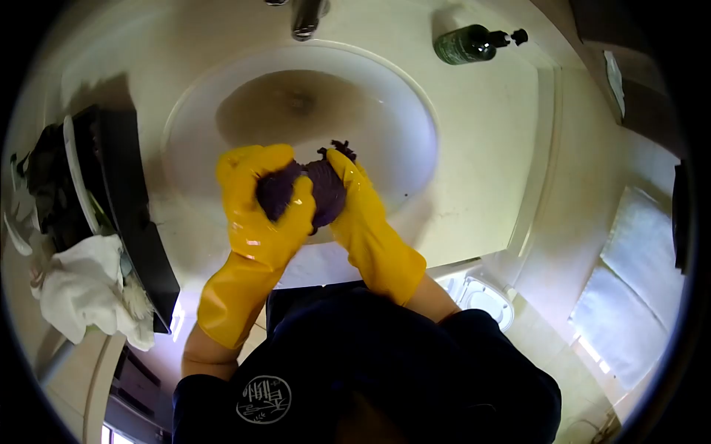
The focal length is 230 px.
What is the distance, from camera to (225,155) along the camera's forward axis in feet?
0.602

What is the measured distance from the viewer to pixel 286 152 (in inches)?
7.95

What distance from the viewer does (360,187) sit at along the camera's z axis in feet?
0.903

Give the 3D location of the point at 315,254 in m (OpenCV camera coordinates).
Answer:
(-0.051, 0.070, 0.419)

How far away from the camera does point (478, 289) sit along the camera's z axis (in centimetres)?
110.0

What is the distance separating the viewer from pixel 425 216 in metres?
0.440

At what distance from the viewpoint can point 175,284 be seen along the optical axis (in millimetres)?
357

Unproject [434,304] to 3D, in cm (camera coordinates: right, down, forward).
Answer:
(13.0, 12.5, 29.0)

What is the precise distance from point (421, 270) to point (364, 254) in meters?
0.080

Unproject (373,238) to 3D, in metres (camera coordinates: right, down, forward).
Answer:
(0.037, 0.026, 0.276)

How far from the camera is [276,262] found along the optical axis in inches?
8.11

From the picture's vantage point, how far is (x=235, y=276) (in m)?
0.212

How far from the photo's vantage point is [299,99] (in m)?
0.410
